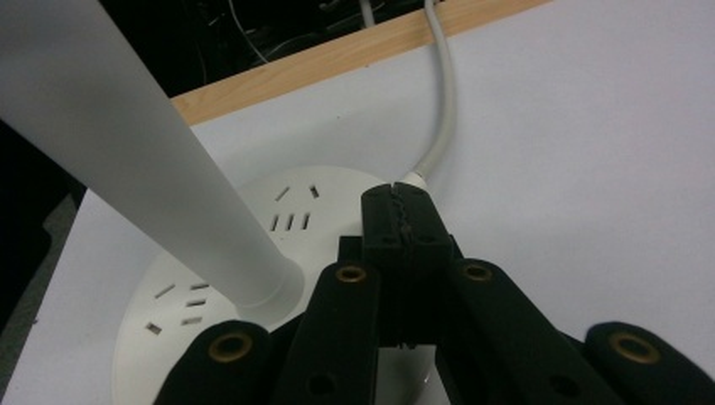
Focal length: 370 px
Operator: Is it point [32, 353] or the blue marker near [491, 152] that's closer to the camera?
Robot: not found
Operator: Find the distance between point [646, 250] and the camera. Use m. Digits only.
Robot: 0.127
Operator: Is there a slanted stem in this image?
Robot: yep
